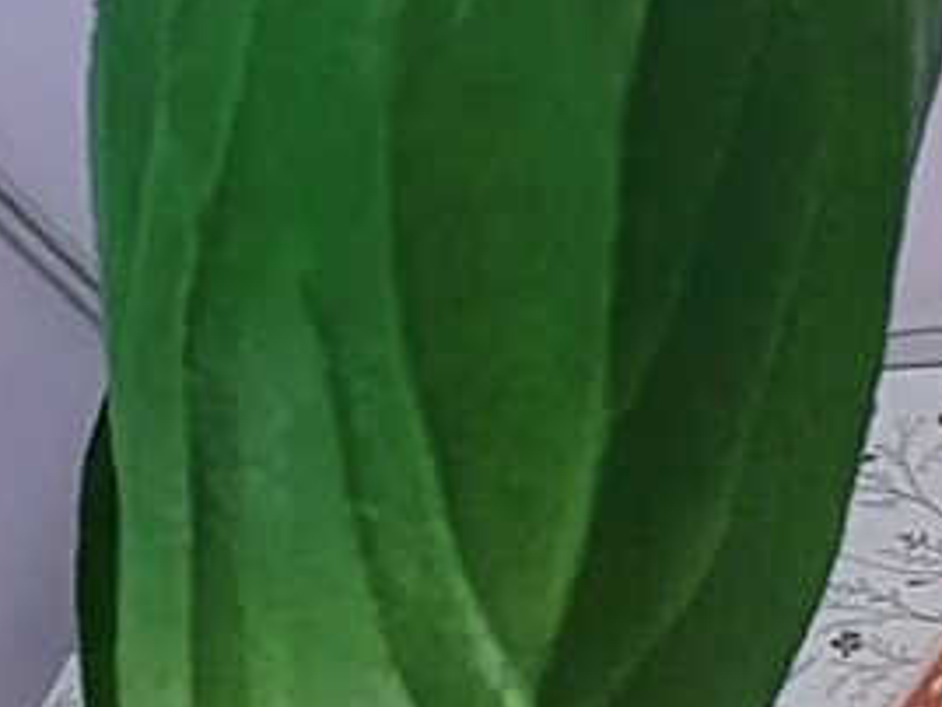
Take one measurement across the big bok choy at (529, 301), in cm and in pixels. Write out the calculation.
Real size ≈ 4.7 cm
Endpoints: (102, 271), (884, 327)
Size in the image = √((884 - 102)² + (327 - 271)²) = 784 px
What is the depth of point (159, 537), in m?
0.06
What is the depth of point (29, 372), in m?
0.92
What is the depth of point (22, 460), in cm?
90.3
